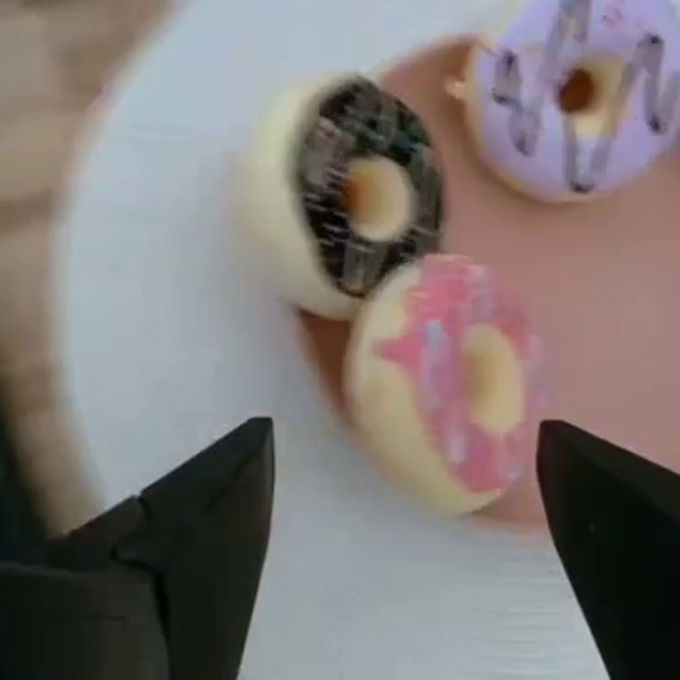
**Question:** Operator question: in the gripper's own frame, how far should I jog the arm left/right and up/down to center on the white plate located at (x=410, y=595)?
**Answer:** right 1.1 cm, then down 11.2 cm

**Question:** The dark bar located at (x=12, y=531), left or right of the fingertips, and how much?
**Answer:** left 13.1 cm

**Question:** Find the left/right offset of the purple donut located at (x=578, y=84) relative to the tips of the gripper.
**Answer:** right 7.7 cm

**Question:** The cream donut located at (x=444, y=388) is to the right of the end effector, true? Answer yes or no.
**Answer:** yes

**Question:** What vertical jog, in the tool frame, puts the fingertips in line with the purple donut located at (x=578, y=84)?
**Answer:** up 7.1 cm

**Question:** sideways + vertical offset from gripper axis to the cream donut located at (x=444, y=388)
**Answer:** right 1.7 cm, then down 2.1 cm

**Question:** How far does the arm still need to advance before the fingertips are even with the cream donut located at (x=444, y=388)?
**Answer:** 7.6 cm

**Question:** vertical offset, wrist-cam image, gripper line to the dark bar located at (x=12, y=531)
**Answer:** down 7.9 cm

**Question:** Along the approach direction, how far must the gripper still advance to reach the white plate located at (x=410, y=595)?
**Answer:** 8.8 cm

